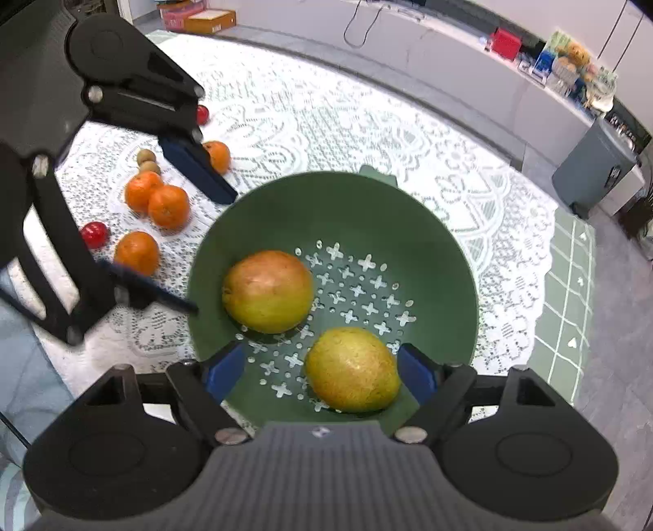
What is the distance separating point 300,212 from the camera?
0.256 m

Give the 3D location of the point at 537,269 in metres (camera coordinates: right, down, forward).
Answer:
(0.268, -0.007, 0.313)

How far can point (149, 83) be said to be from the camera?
109 millimetres

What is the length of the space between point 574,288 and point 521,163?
105.7 centimetres

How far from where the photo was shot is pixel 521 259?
31.7 centimetres

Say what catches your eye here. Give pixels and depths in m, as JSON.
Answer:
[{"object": "colander", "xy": [408, 213], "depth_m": 0.235}]

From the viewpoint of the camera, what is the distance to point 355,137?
0.372m

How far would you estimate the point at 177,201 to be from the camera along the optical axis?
266mm

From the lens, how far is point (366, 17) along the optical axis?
1082mm

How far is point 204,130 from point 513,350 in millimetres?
458

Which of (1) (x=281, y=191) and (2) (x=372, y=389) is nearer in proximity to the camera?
(2) (x=372, y=389)

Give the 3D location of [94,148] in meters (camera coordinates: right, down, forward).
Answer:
(-0.347, -0.192, 0.339)

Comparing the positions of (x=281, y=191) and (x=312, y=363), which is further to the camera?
(x=281, y=191)

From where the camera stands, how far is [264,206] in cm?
23.2

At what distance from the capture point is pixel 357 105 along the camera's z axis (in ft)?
1.338

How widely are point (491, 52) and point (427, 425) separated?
156.3cm

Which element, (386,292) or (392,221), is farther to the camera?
(386,292)

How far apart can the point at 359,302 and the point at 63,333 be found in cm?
23.3
